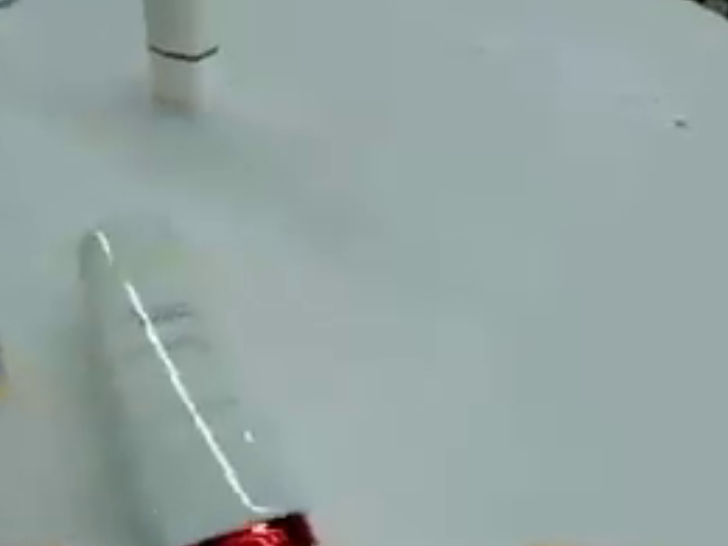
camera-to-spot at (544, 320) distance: 23.6 centimeters
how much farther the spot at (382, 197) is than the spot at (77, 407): 10.1 centimeters
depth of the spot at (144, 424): 13.5 centimeters
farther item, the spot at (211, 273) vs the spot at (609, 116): the spot at (609, 116)
